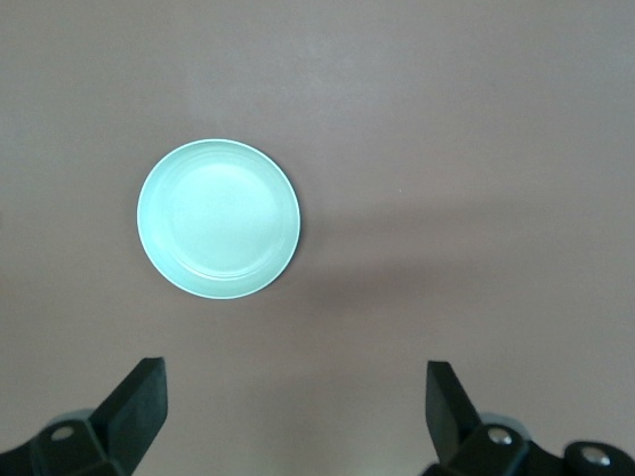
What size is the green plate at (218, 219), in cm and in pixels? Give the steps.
True size ≈ 20.0 cm
Opposite edges: (137, 219), (300, 219)
Size in the image = 300 - 137 = 163 px
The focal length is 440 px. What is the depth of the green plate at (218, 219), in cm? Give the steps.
Distance from the camera = focal length · true size / size in the image = 440 · 20.0 / 163 = 54.0 cm
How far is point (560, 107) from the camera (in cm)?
53.0
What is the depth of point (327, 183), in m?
0.551
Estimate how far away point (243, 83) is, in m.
0.533
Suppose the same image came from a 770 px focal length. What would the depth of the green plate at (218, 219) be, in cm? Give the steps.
Distance from the camera = focal length · true size / size in the image = 770 · 20.0 / 163 = 94.5 cm
